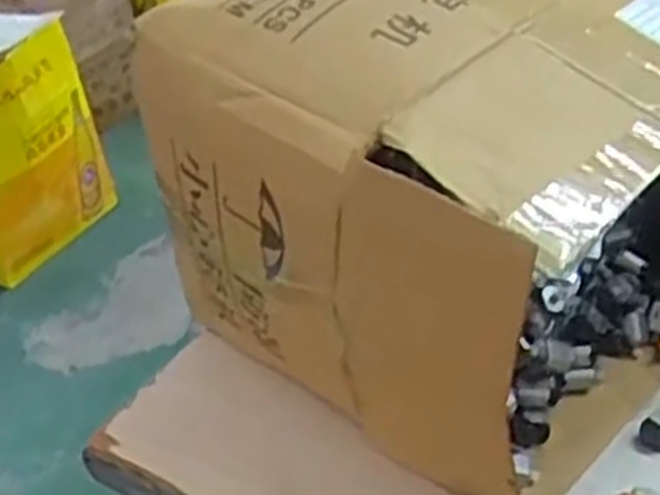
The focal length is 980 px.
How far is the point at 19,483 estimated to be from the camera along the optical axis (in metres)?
1.492

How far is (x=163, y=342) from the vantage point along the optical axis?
1.654 meters

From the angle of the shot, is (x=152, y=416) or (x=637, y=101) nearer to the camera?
(x=637, y=101)

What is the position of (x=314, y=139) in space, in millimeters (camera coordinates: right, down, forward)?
(-7, -53, 485)

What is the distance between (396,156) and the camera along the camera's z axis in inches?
17.98

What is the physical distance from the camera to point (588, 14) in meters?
0.529

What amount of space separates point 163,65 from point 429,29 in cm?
14.9

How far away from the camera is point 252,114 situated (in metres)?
0.503

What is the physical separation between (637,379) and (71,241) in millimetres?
1474

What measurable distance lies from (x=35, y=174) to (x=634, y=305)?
4.692ft

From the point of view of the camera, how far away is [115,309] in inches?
69.65

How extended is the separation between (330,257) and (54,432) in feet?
3.999

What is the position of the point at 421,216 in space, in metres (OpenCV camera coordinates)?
(0.041, -0.014, 0.432)

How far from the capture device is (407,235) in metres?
0.444

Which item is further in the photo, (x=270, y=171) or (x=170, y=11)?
(x=170, y=11)

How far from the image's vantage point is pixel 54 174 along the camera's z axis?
1.873 m

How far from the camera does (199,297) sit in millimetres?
639

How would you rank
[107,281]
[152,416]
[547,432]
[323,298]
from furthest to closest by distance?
[107,281], [152,416], [547,432], [323,298]

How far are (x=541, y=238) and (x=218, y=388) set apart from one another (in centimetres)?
28.9

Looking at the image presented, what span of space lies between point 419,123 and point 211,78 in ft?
0.412

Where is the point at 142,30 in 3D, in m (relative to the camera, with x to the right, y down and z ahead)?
(-0.104, -0.121, 0.562)

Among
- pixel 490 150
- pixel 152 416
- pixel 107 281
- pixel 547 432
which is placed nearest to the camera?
pixel 490 150
